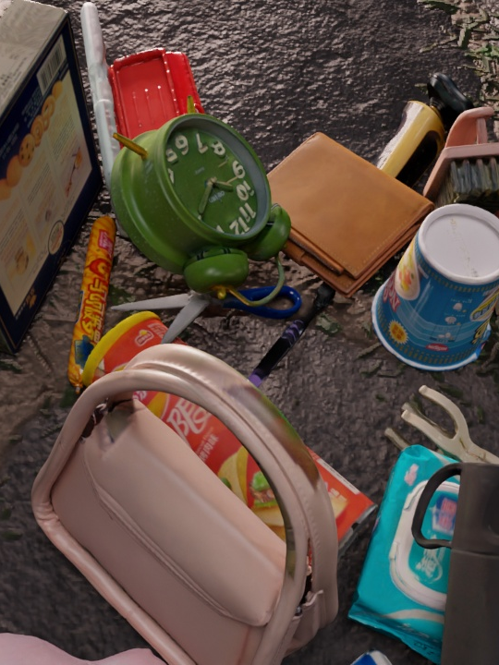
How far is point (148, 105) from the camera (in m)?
0.66
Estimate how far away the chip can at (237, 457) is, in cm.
58.5
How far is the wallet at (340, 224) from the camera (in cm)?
69.1
